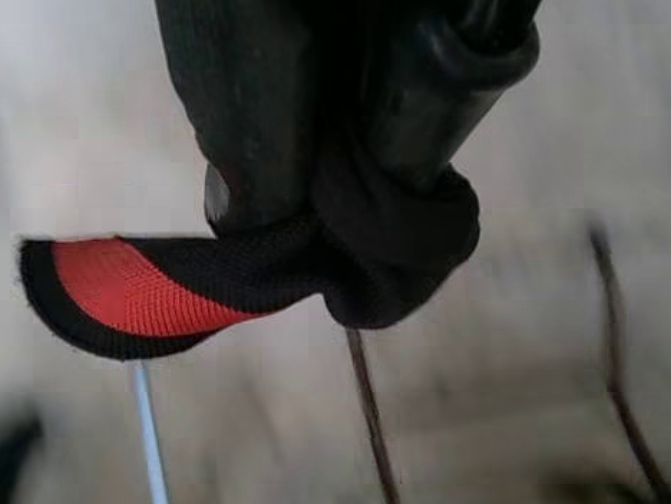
Farther one, the surface at column 15, row 92 or the surface at column 595, row 122?
the surface at column 595, row 122
From the camera, how far is the surface at column 273, row 236?
~3.0 inches
Could you estimate how far the surface at column 450, row 322 is from the camera?
~34.1 inches
How far off is the surface at column 422, row 361 from whoever took this picture?
~35.1 inches
the depth at the surface at column 664, row 247?
~34.9 inches
Say how far the surface at column 15, row 92 is from the surface at column 191, row 418.
~20.5 inches
What depth would a depth sensor at the camera report for the surface at column 191, row 418?
~34.5 inches
distance the surface at column 273, row 236 and the surface at column 422, row 361
~33.3 inches
